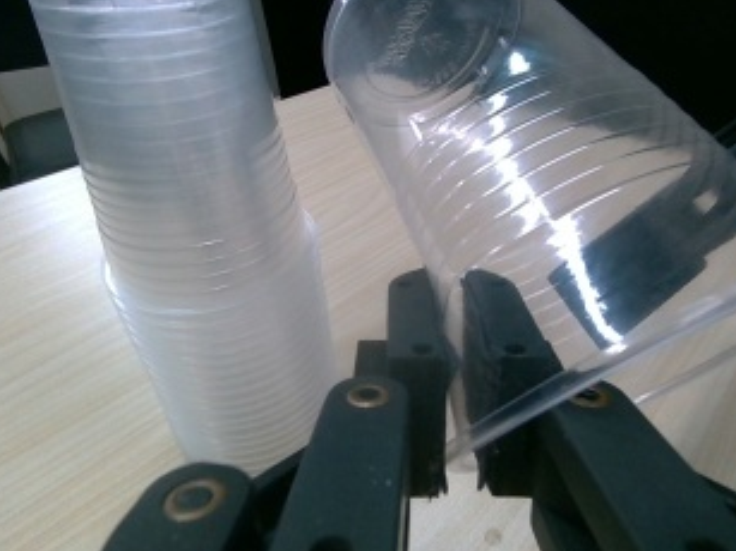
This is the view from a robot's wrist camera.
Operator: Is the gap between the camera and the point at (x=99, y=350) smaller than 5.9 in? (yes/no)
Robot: no
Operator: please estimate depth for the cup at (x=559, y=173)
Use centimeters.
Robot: roughly 9.1 cm
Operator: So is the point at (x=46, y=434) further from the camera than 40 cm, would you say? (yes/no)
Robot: no
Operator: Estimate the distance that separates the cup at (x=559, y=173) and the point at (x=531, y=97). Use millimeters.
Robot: roughly 19 mm
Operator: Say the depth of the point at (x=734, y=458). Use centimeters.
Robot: roughly 20.5 cm
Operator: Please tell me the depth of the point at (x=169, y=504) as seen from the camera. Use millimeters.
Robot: roughly 57 mm
